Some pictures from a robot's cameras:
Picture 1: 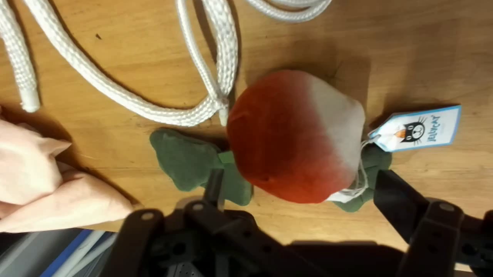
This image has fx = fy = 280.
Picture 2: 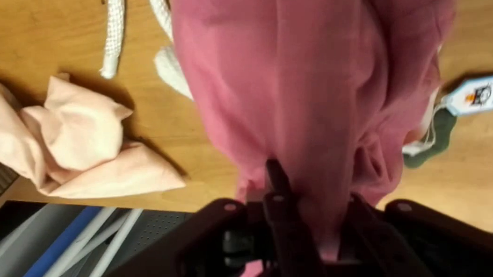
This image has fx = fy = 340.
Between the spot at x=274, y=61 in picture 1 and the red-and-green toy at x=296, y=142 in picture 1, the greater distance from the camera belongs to the spot at x=274, y=61 in picture 1.
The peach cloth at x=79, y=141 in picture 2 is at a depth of 38.3 cm.
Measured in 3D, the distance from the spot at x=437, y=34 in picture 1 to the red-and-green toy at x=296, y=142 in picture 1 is 9.8 cm.
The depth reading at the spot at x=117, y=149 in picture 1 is 30.8 cm.
